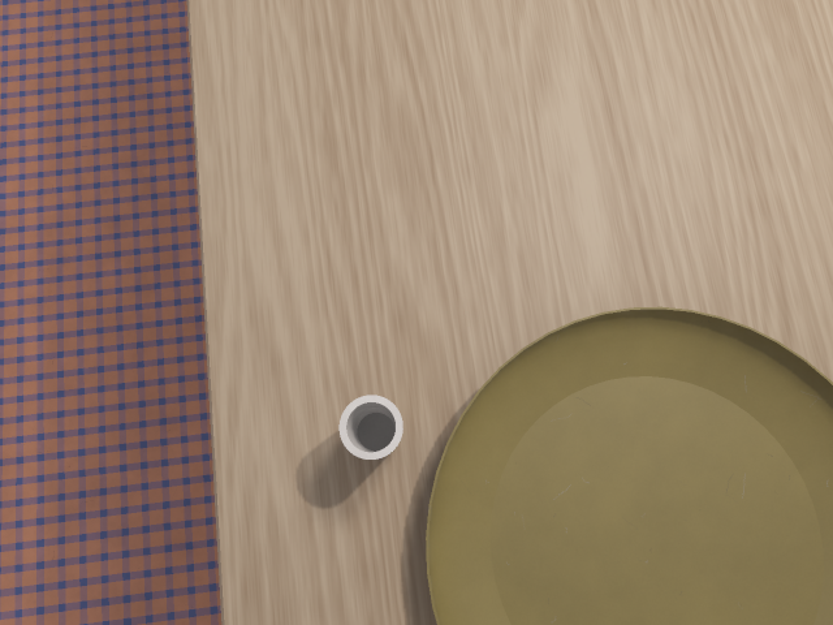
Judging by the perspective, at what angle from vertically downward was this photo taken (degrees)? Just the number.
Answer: 13
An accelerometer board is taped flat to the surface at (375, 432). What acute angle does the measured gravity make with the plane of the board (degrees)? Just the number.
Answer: 90
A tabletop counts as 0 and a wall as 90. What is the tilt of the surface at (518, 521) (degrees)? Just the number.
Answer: 0
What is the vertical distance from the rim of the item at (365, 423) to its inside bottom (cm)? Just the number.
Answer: 4.3
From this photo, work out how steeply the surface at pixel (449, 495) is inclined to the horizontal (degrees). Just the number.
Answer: 33
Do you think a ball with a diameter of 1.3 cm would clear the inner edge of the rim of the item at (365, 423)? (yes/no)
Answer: Yes.
